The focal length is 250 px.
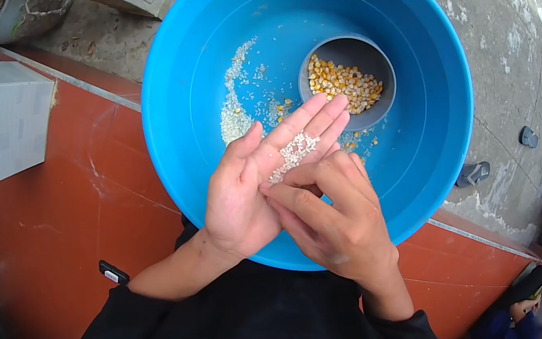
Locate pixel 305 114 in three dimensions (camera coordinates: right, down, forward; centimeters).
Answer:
(3.4, -5.3, 23.7)

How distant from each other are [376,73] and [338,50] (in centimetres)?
6.2

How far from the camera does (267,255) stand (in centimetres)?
30.3

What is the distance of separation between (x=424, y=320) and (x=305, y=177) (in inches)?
14.10

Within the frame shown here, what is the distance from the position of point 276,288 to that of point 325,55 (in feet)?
1.050

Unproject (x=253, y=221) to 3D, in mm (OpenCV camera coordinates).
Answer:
(-17, 51, 238)

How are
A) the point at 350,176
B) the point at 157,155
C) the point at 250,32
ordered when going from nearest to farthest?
the point at 350,176, the point at 157,155, the point at 250,32

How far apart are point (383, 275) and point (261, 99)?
29.5cm

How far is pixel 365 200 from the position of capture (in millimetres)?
187

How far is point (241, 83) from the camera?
36.3 centimetres

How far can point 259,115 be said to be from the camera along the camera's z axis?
14.76 inches

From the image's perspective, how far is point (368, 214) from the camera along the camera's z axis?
0.599 ft

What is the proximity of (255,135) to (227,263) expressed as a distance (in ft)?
0.484

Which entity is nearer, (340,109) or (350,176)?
(350,176)

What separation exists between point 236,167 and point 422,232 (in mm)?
657

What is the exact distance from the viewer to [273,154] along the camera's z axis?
0.239 m

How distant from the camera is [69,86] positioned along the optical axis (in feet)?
1.550

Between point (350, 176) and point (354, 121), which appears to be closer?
point (350, 176)

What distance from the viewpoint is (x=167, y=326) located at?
22.0cm

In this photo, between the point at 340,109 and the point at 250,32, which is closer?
the point at 340,109

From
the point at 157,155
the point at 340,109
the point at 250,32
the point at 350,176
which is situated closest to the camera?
the point at 350,176

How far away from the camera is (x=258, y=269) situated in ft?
1.094

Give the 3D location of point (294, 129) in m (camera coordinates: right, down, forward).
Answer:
(0.023, -0.039, 0.239)
